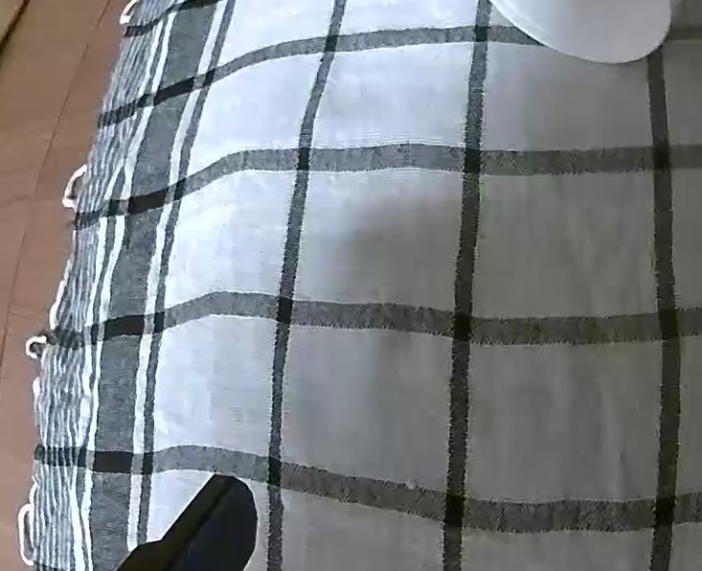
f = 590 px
Has the surface at 584,304 got more than 7 cm of space between it and the camera? Answer yes or no.
Yes.
Need depth of the surface at 420,418 from the camera. Tell me briefly.
16.9 cm or so.
Let me know whether the surface at 547,332 is farther from the camera than 7 cm. Answer yes or no.
Yes.
For this image, is the surface at 687,552 less than 30 cm away from the camera? Answer yes or no.
Yes.
From where this photo was taken, how far away is the surface at 499,322? Tell me briefly.
Somewhere near 16.7 cm.
Camera-to-surface at 492,395 range? Tell me briefly.
Looks like 16.2 cm.
